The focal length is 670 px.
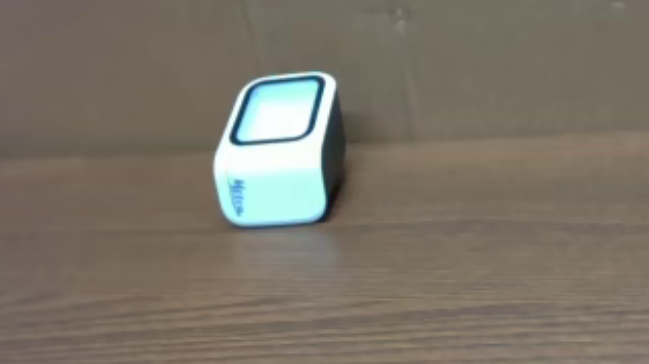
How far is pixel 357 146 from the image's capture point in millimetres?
676

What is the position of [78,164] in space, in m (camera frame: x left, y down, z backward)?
(0.270, -0.019, -0.787)

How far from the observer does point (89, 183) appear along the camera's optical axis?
72.5cm

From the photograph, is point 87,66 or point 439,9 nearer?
point 439,9

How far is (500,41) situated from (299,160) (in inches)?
8.64

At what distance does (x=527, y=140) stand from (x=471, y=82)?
0.246ft

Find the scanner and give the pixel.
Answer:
(277, 148)

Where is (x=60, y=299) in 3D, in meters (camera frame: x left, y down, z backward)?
(0.192, 0.087, -0.519)

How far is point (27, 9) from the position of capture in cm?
76.0

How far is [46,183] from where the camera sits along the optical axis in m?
0.751

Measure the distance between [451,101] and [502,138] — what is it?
6.1cm

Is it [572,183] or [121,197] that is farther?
[121,197]

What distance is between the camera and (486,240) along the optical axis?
0.465 metres

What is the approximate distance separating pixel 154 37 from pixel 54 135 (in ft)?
0.664

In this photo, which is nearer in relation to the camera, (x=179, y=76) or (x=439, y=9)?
(x=439, y=9)

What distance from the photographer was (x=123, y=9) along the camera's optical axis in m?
0.716

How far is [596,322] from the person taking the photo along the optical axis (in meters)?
0.364

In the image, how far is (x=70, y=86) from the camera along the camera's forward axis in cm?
78.7
